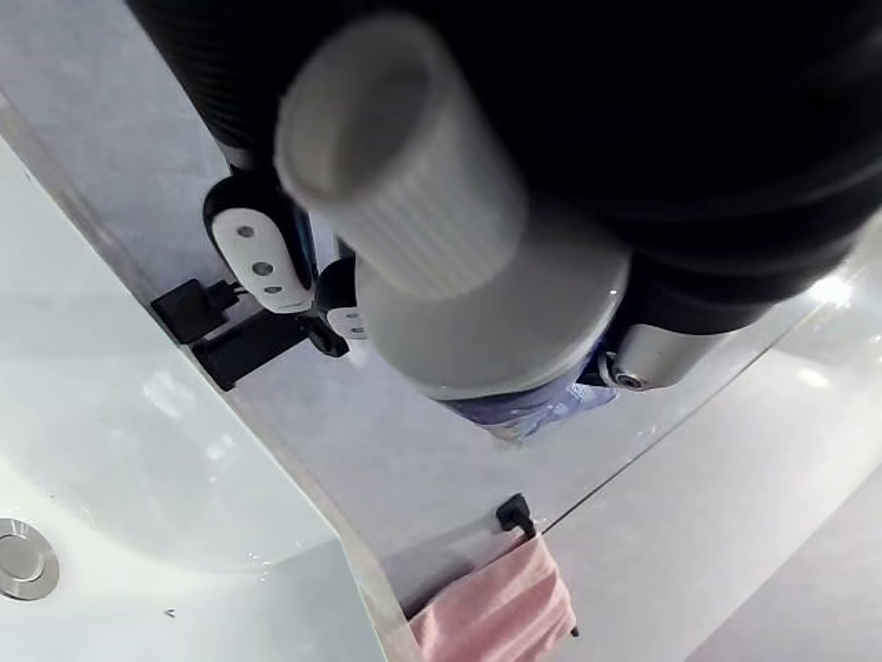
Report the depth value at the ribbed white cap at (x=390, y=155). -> 5.1 cm
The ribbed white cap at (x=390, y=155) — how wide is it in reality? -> 2.6 cm
